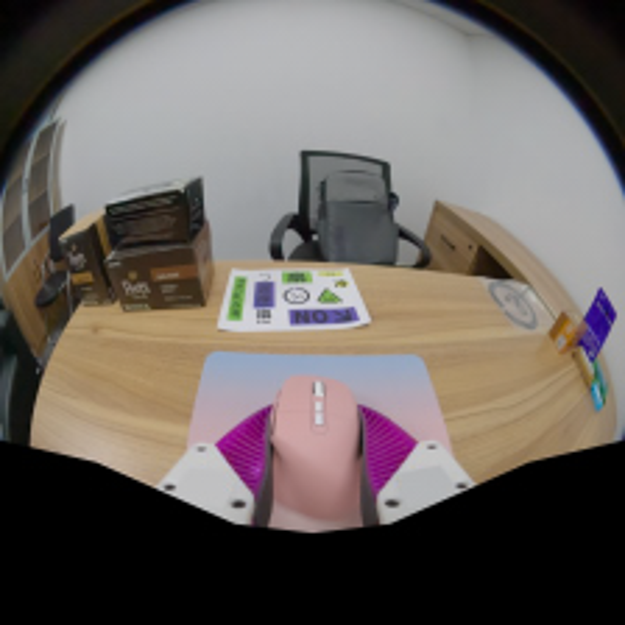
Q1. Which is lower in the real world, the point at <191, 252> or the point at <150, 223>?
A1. the point at <191, 252>

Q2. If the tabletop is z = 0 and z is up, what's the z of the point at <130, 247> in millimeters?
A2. 100 millimetres

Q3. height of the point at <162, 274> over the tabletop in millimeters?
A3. 61 millimetres

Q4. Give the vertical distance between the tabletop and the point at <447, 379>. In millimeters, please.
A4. 0 millimetres

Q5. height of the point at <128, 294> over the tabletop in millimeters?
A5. 35 millimetres

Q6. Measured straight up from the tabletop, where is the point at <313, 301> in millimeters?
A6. 0 millimetres

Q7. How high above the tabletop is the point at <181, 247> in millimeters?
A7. 95 millimetres

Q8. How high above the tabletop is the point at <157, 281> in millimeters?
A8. 50 millimetres

